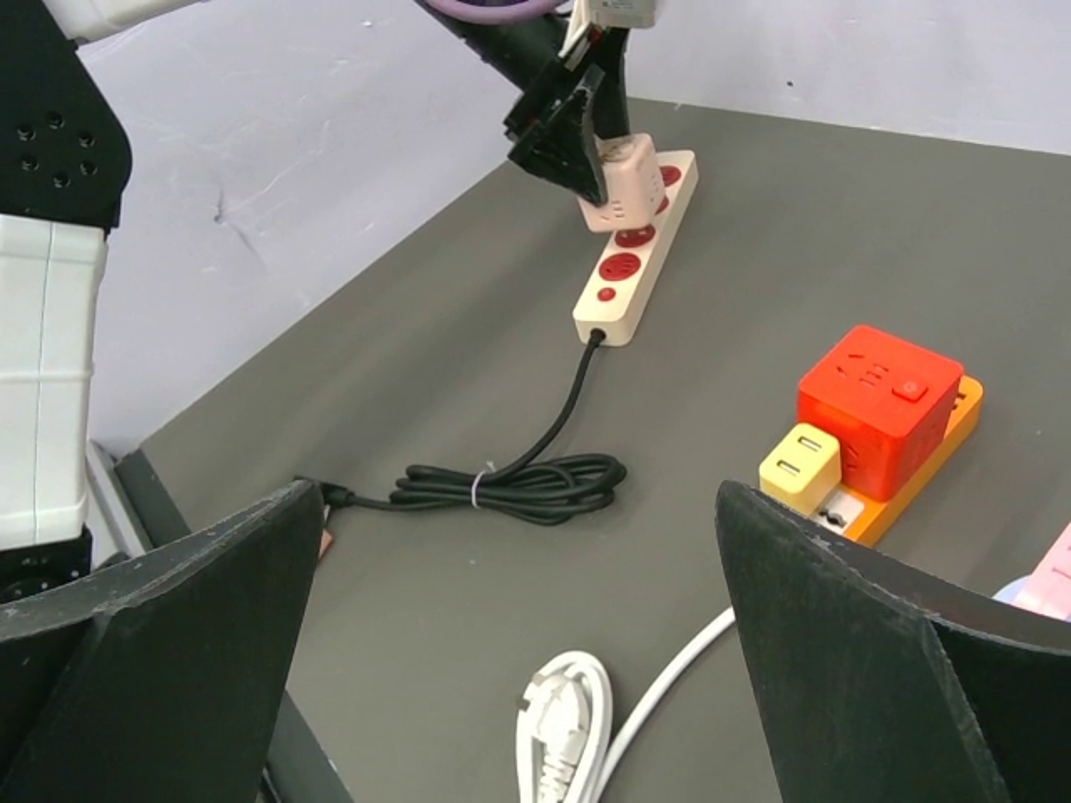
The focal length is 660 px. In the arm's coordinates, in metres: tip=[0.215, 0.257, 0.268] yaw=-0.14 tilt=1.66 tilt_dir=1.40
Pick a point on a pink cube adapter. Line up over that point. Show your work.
Pink cube adapter: at (628, 176)
Spot straight below the gripper: (676, 798)
Error right in the image ≈ 0.045 m, after correcting for the viewing angle (in raw pixels, the point is left of the landing spot)
Error up in the image ≈ 0.399 m
Image right, in the arm's axes = (cos(yaw), sin(yaw)) = (cos(-0.14), sin(-0.14)) = (0.990, -0.140)
Image up, in the arm's axes = (-sin(yaw), cos(yaw)) = (0.140, 0.990)
Move = error right * image right + error up * image up = 0.045 * (0.990, -0.140) + 0.399 * (0.140, 0.990) = (0.100, 0.389) m
Target = tip + move = (0.215, 0.257) + (0.100, 0.389) = (0.315, 0.646) m
Length of the move = sqrt(0.100^2 + 0.389^2) = 0.402 m
Lined up already (within 0.02 m)? 0.402 >= 0.02, so no
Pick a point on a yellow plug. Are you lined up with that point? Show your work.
Yellow plug: at (804, 464)
Spot straight below the gripper: (676, 798)
Error right in the image ≈ 0.097 m
Error up in the image ≈ 0.125 m
Image right, in the arm's axes = (cos(yaw), sin(yaw)) = (cos(-0.14), sin(-0.14)) = (0.990, -0.140)
Image up, in the arm's axes = (-sin(yaw), cos(yaw)) = (0.140, 0.990)
Move = error right * image right + error up * image up = 0.097 * (0.990, -0.140) + 0.125 * (0.140, 0.990) = (0.114, 0.110) m
Target = tip + move = (0.215, 0.257) + (0.114, 0.110) = (0.329, 0.367) m
Length of the move = sqrt(0.114^2 + 0.110^2) = 0.158 m
Lined up (within 0.02 m)? 0.158 >= 0.02, so no
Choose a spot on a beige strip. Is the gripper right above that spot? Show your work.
Beige strip: at (628, 276)
Spot straight below the gripper: (676, 798)
Error right in the image ≈ 0.027 m, after correcting for the viewing angle (in raw pixels, the point is left of the landing spot)
Error up in the image ≈ 0.376 m
Image right, in the arm's axes = (cos(yaw), sin(yaw)) = (cos(-0.14), sin(-0.14)) = (0.990, -0.140)
Image up, in the arm's axes = (-sin(yaw), cos(yaw)) = (0.140, 0.990)
Move = error right * image right + error up * image up = 0.027 * (0.990, -0.140) + 0.376 * (0.140, 0.990) = (0.079, 0.368) m
Target = tip + move = (0.215, 0.257) + (0.079, 0.368) = (0.294, 0.625) m
Length of the move = sqrt(0.079^2 + 0.368^2) = 0.376 m
Lined up (within 0.02 m)? 0.376 >= 0.02, so no
